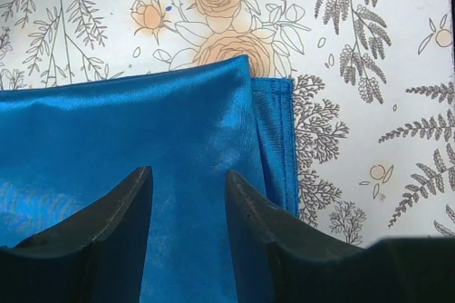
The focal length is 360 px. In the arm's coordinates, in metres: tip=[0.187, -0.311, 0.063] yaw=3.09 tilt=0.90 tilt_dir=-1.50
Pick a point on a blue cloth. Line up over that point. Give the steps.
Blue cloth: pixel (4, 162)
Going straight down, the gripper lands at: (198, 169)
Offset right in the picture ~ -0.111 m
Offset up in the picture ~ 0.002 m
Picture right, in the arm's axes = (cos(yaw), sin(yaw)) = (cos(3.09), sin(3.09)) = (-0.999, 0.052)
Picture up, in the arm's axes = (-sin(yaw), cos(yaw)) = (-0.052, -0.999)
Move = offset right * picture right + offset up * picture up = -0.111 * (-0.999, 0.052) + 0.002 * (-0.052, -0.999) = (0.111, -0.008) m
Target = tip + move = (0.187, -0.311) + (0.111, -0.008) = (0.298, -0.319) m
Length of the move = sqrt(0.111**2 + (-0.008)**2) = 0.111 m
Already lined up (within 0.02 m)? 0.111 >= 0.02, so no
